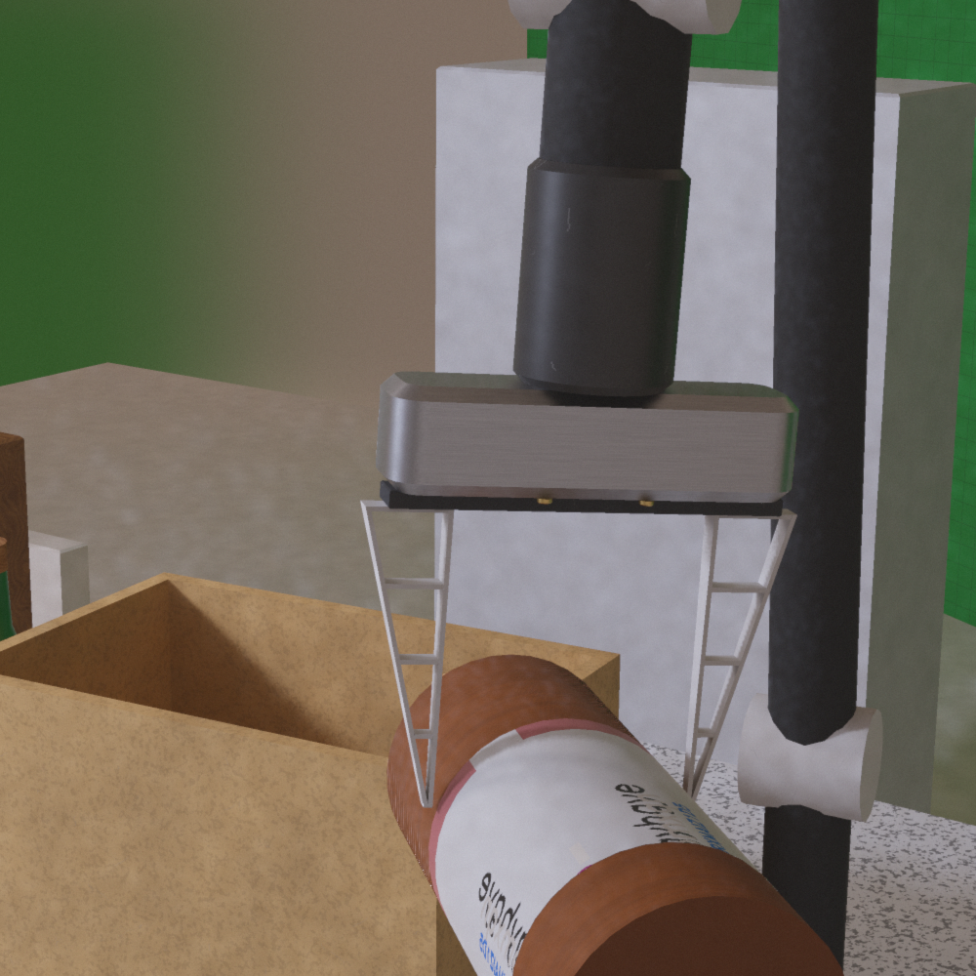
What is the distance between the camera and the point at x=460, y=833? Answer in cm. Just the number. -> 70.5
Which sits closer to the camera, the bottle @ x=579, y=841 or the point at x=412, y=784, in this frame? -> bottle @ x=579, y=841
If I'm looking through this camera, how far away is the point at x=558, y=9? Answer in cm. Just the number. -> 68.3
